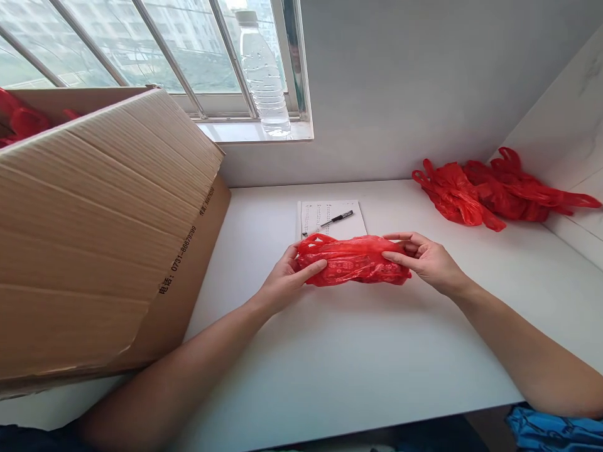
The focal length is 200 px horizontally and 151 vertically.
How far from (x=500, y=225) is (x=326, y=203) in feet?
1.264

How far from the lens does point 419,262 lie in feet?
0.820

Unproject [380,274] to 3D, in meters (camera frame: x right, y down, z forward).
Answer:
(0.117, 0.096, 0.274)

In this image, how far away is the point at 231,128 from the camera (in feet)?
1.986

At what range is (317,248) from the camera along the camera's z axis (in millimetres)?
319

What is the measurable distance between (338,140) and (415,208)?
11.83 inches

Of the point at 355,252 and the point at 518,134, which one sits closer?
the point at 355,252

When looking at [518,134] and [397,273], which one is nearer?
[397,273]

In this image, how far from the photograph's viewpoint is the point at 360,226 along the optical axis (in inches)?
17.13

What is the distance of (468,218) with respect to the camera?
13.88 inches

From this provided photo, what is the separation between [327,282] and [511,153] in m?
0.636

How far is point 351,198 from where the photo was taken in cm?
50.9

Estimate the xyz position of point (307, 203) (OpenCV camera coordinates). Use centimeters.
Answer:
(1.8, -7.6, 51.2)

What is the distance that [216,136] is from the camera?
631 millimetres

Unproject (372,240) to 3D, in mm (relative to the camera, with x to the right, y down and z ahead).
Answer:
(112, 30, 297)

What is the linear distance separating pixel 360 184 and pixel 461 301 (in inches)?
16.72

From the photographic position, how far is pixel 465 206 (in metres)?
0.371

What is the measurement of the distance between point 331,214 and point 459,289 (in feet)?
1.036

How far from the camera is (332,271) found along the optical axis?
11.52 inches

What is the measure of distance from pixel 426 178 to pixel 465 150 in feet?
0.514
